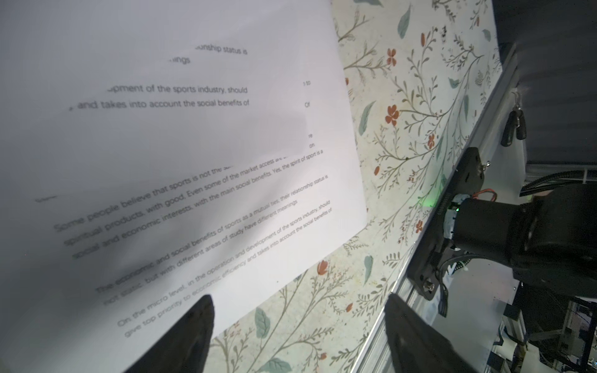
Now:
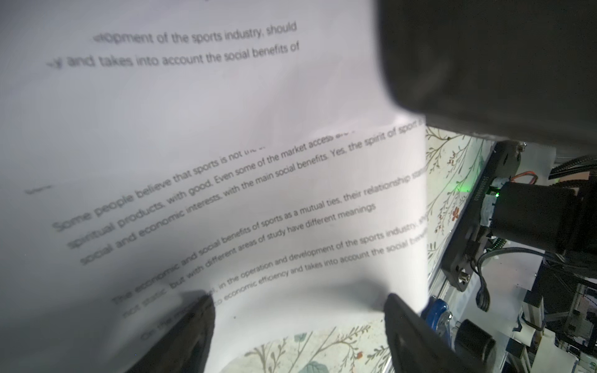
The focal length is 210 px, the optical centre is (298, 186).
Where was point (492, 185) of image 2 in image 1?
[453, 201]
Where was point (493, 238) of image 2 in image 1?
[457, 250]
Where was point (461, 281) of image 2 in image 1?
[427, 290]
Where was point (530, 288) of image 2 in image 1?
[510, 302]
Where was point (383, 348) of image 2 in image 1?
[349, 351]
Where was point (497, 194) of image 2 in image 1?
[457, 209]
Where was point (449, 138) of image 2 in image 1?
[407, 158]
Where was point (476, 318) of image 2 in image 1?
[449, 328]
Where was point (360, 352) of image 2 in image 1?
[324, 353]
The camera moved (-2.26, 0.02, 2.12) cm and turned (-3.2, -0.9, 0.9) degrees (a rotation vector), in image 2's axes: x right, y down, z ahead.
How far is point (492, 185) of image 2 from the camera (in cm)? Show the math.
In image 1: (453, 201)
Lens distortion: small
Corrected for the turn = (453, 201) rotated by (3.2, 0.9, -0.9) degrees = (458, 187)
Shift in x = 458 - 492 = -34 px
Pixels from centre = 458 - 298 = 160 px
Depth = (focal length · move right - pixels from centre · move ahead) / shift = (210 · (-2.26) - 160 · 2.12) / (-34) = (-474.6 - 339.2) / (-34) = -813.8 / (-34) = 23.9 cm
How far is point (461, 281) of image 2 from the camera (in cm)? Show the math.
In image 1: (427, 290)
Lens distortion: small, but non-square pixels can throw off triangulation
Estimated depth ≈ 24.1 cm
